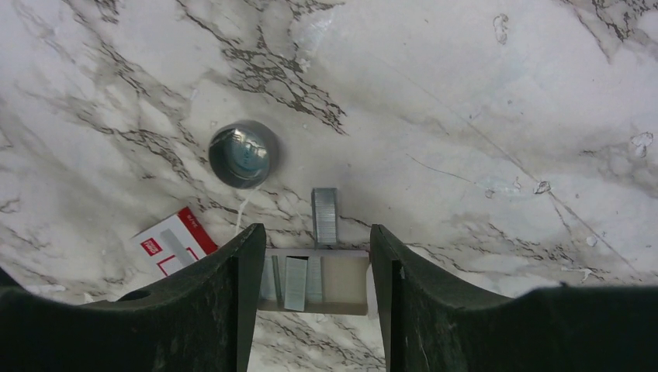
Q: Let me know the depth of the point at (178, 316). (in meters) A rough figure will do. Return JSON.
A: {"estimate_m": 0.06}
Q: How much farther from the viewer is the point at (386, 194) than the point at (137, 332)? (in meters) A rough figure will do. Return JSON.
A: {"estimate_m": 0.13}
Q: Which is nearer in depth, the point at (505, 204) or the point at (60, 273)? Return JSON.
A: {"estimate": "point at (505, 204)"}
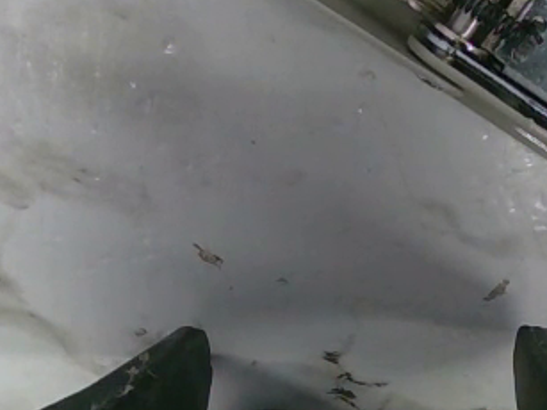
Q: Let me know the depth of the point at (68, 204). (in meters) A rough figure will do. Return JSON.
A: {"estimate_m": 0.14}
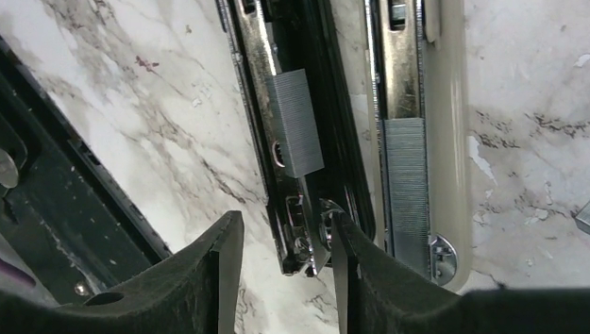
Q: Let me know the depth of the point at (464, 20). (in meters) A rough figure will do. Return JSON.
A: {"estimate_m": 0.14}
